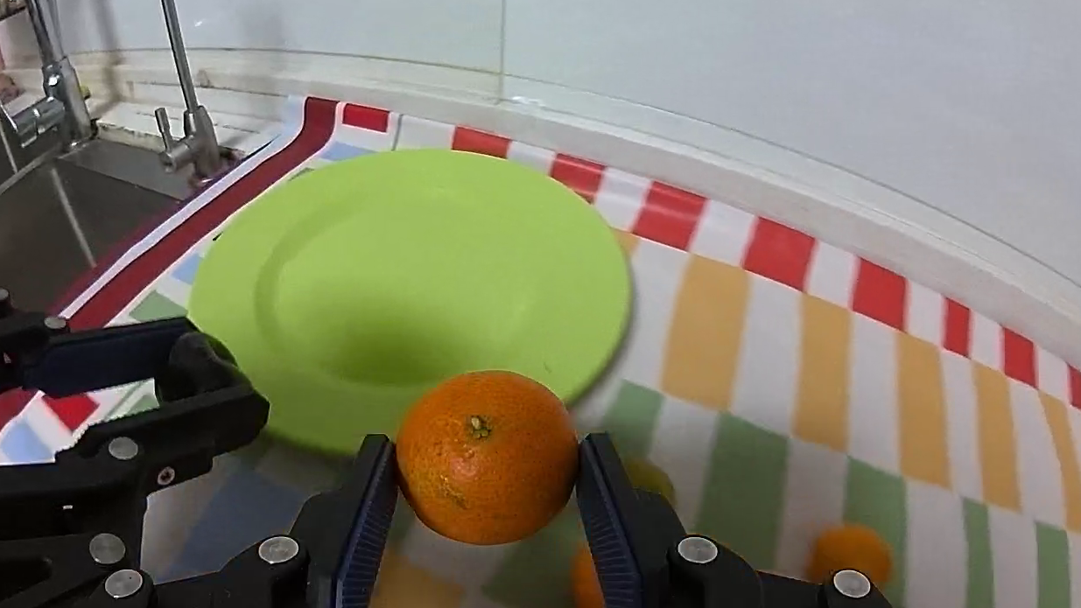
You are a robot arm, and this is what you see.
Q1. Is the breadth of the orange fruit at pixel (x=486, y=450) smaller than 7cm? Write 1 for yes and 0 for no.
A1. 1

